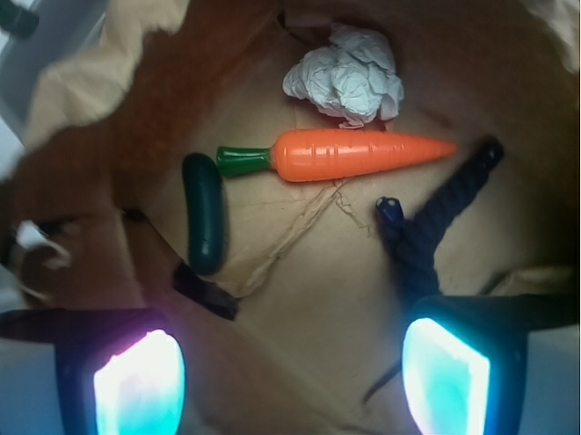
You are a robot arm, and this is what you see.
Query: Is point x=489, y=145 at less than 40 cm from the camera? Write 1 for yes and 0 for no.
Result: 1
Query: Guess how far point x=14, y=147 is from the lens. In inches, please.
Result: I'd estimate 11.0 in.
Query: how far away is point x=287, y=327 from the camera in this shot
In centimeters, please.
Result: Roughly 17.8 cm.
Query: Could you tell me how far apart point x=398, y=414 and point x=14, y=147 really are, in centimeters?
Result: I'd say 40.2 cm.
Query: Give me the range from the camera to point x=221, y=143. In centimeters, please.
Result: Point x=221, y=143 sits about 18.4 cm away.
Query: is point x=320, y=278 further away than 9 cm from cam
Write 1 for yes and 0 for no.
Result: 1
